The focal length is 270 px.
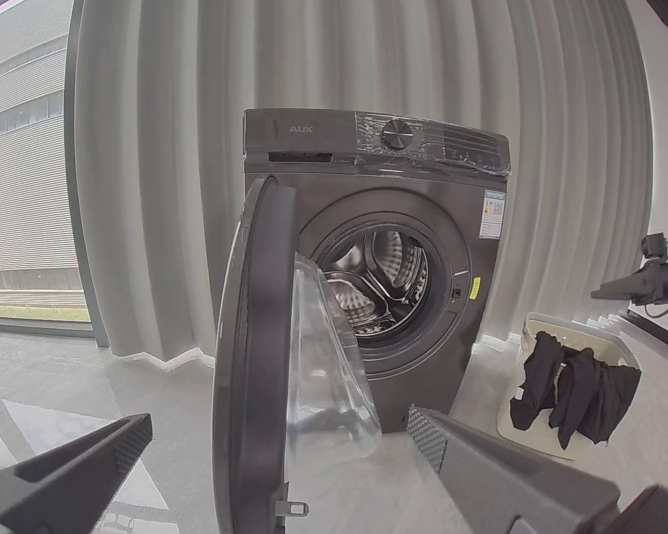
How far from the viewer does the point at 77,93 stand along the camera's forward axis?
57.6cm

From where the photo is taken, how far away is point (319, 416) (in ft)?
0.754

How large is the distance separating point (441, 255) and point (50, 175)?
1.562m

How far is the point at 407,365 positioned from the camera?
0.687 metres

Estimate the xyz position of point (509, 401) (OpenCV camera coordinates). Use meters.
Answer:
(0.558, 0.399, 0.739)

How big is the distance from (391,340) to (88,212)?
1078 millimetres

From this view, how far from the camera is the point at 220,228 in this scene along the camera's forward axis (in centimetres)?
88.3

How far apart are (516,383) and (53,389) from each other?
1603mm

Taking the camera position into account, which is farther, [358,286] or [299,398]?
[358,286]

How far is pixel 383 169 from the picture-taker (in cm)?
53.1

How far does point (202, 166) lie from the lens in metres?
0.785

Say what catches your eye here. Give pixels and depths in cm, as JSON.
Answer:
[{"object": "open door", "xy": [252, 371], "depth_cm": 14.6}]

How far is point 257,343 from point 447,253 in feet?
1.855

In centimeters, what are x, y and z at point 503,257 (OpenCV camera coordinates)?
(76.4, -4.9, 116.8)

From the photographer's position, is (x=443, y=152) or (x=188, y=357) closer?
(x=443, y=152)

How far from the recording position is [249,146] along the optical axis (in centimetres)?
47.0

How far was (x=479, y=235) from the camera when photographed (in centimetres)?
61.3

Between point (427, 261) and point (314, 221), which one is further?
point (427, 261)
